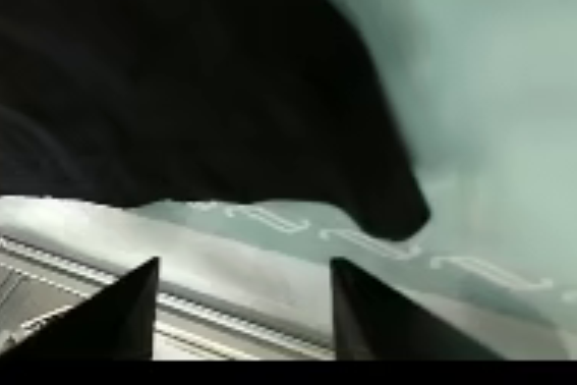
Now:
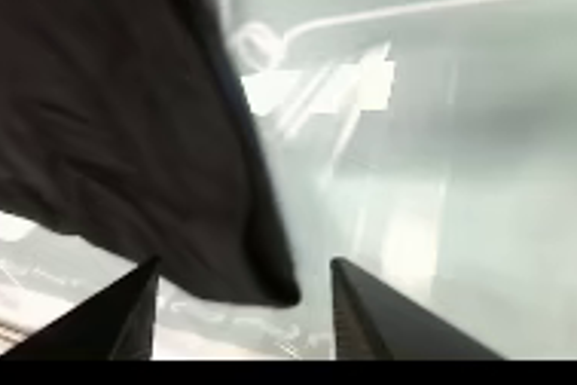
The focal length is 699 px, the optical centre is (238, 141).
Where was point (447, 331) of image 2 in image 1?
on the gripper
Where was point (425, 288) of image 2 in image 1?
out of view
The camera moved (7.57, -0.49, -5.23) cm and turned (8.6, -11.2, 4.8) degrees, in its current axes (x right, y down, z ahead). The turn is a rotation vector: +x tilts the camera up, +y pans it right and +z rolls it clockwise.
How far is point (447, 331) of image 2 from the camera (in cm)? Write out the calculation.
In image 1: it moves with the camera, so can't triangulate
Depth by eye ≈ 14.5 cm
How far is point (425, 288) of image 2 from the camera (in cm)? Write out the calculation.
In image 1: out of view, so can't triangulate
Depth by eye ≈ 21.0 cm
